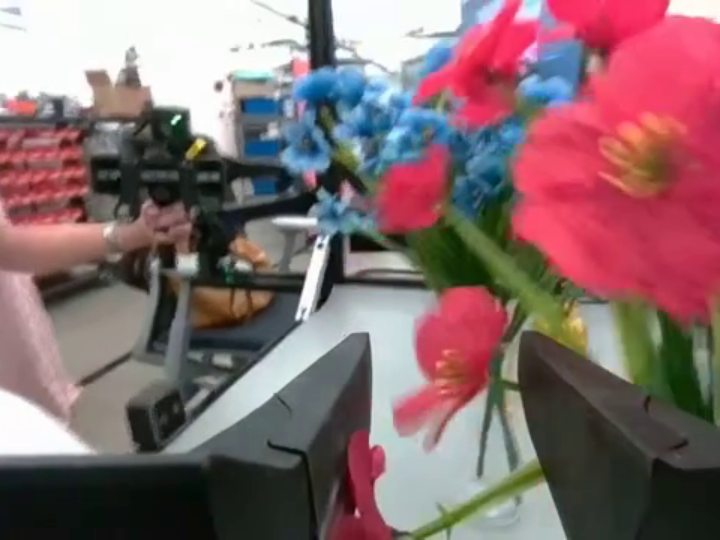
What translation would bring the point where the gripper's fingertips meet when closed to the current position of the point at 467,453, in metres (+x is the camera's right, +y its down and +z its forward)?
(0.078, 0.147, 0.323)

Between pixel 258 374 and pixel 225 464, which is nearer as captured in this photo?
pixel 225 464

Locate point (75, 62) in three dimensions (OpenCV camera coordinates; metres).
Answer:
(-2.263, -1.661, 4.054)

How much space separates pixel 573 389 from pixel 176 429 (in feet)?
1.515

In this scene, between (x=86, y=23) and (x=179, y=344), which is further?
(x=86, y=23)

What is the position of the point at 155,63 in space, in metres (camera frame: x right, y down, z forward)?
(-1.770, -1.792, 4.361)

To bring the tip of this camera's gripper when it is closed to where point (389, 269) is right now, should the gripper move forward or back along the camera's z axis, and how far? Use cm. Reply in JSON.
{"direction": "forward", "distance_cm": 84.9}

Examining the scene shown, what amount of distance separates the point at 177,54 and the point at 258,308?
3663 millimetres

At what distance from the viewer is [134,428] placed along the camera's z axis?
438 mm

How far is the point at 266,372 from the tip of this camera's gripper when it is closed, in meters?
0.519

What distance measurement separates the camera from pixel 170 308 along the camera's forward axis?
1.547 meters

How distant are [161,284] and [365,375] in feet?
5.082

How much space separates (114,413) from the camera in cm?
219.9

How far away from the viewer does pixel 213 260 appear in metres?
0.950

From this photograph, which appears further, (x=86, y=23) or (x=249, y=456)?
(x=86, y=23)

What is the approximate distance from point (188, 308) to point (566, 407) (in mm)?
1478

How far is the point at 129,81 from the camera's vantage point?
427.3 cm

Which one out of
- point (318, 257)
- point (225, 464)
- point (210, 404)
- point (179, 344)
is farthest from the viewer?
point (179, 344)

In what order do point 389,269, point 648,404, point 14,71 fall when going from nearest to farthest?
point 648,404
point 389,269
point 14,71

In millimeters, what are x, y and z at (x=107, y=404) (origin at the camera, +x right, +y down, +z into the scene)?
(-1138, 608, 2277)

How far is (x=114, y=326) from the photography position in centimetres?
327.2

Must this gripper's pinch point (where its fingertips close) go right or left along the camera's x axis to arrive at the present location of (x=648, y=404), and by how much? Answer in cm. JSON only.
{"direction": "right", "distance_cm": 2.3}

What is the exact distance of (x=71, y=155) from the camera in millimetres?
4045

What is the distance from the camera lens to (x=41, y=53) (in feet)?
12.774

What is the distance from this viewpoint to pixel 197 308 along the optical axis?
1557 millimetres

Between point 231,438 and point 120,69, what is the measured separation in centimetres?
491.2

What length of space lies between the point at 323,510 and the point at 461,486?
36.3 cm
